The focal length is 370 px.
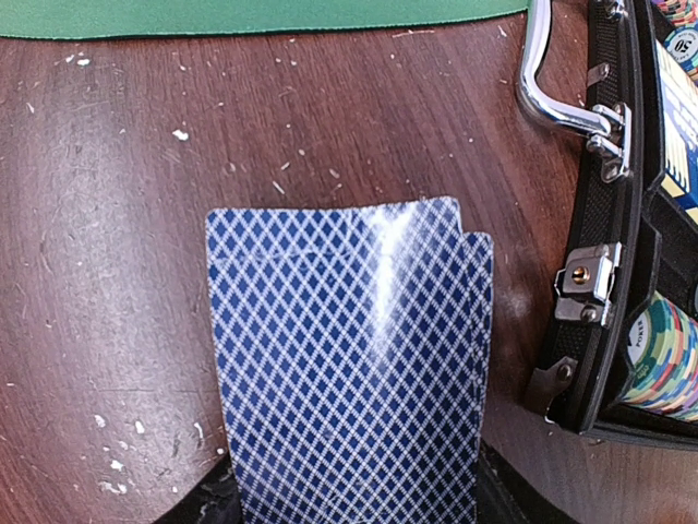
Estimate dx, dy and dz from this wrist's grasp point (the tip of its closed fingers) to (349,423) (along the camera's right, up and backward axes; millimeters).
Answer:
(-3, 19, 16)

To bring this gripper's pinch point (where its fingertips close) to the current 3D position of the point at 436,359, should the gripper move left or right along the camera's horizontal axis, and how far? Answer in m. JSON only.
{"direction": "right", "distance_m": 0.017}

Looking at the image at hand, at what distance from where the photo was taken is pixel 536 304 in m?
0.12

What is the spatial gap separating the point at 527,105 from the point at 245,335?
119 millimetres

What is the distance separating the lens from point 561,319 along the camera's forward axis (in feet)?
0.36

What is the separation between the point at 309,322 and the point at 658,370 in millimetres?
100

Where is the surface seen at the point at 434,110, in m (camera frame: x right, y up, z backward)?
(0.027, 0.050, -0.116)

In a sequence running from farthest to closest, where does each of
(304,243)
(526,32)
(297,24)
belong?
(526,32) → (297,24) → (304,243)

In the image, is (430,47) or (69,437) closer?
(69,437)

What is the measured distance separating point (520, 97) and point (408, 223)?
0.258 ft

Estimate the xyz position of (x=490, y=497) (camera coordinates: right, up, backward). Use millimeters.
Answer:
(32, -55, -70)

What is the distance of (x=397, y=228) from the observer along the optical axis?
8.5cm

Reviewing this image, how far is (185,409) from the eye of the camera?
9.2 centimetres

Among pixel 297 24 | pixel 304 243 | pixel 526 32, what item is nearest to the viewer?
pixel 304 243

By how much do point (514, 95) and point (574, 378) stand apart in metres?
0.10

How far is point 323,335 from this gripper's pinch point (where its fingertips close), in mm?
42

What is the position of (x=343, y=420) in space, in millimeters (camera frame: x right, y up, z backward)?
(-2, -35, -76)

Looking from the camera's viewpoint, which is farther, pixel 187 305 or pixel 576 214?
pixel 576 214

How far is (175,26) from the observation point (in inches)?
3.75

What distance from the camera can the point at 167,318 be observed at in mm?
93

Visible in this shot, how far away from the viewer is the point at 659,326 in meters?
0.08

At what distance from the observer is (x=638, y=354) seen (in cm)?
8.7

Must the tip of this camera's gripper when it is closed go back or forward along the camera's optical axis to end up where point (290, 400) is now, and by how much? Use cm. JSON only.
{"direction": "back", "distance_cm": 1.7}

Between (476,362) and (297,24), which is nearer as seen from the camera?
(476,362)

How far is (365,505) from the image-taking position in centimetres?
7.4

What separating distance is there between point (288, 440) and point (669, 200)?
0.540 feet

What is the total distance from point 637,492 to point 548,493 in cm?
8.3
